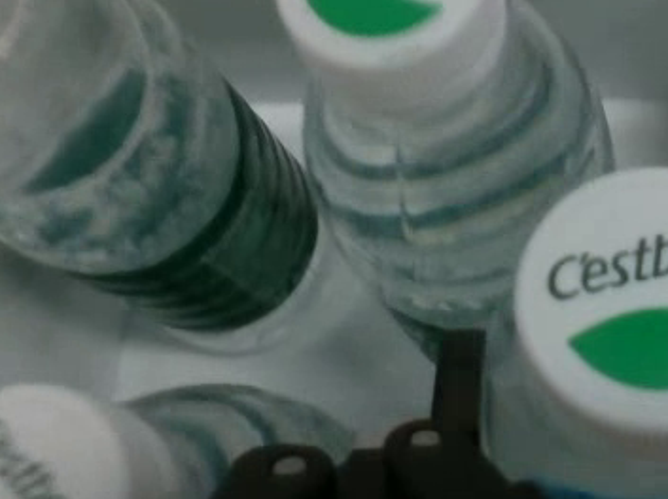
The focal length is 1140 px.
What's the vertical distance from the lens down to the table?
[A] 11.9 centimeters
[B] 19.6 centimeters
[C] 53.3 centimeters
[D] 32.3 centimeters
[D] 32.3 centimeters
